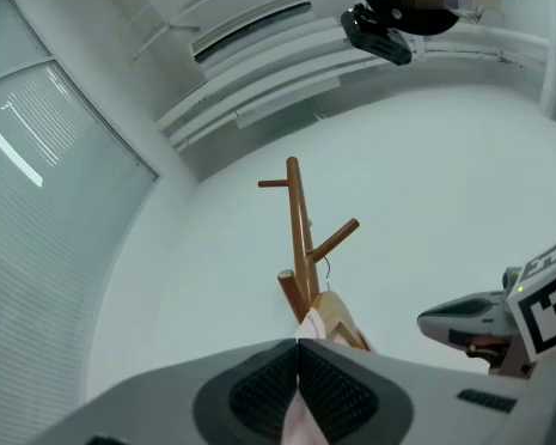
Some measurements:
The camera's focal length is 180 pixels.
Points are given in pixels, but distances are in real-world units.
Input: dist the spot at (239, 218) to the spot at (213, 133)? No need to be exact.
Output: Around 823 mm
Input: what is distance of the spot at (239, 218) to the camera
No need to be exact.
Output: Around 826 mm
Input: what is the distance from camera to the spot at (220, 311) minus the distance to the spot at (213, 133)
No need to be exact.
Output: Around -691 mm
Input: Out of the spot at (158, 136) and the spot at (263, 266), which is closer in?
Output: The spot at (263, 266)
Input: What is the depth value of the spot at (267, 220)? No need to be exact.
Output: Around 730 mm
